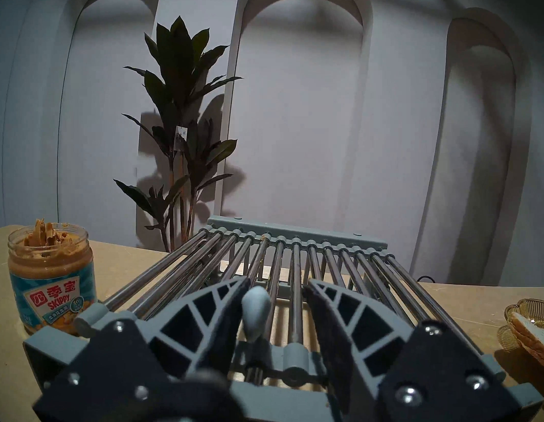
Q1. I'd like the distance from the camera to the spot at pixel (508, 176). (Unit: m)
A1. around 1.5 meters

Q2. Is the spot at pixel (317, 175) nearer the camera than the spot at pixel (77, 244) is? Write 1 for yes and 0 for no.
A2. 0

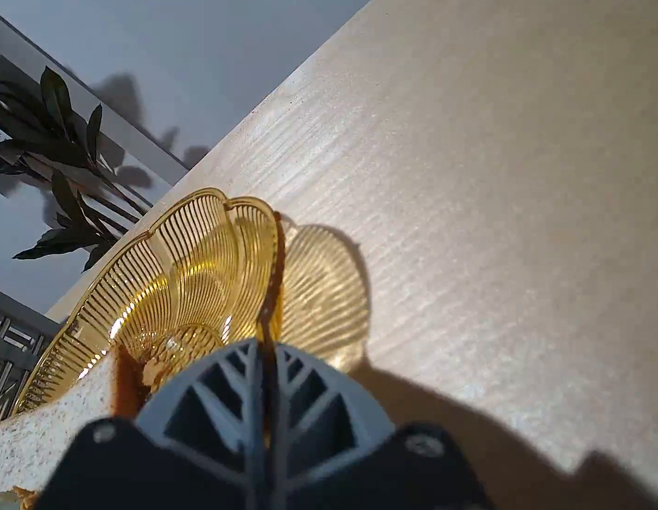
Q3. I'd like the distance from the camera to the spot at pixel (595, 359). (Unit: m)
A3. around 0.1 meters

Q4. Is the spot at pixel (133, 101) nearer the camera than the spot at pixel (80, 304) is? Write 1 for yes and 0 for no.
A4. 0

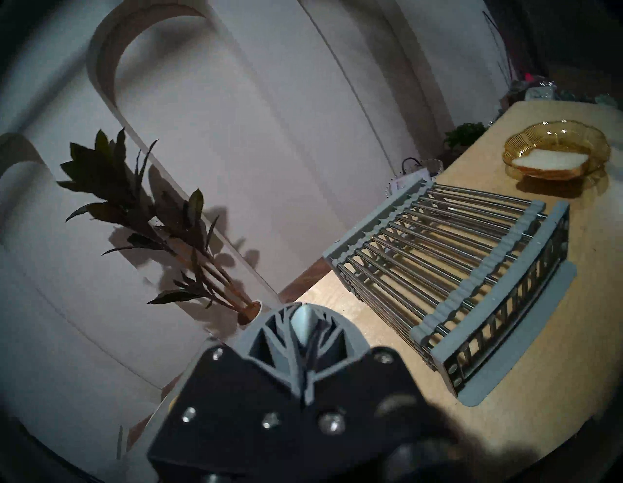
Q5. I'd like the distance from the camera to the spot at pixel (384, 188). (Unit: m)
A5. around 1.8 meters

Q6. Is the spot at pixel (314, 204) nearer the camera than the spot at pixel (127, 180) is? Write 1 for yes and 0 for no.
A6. 0

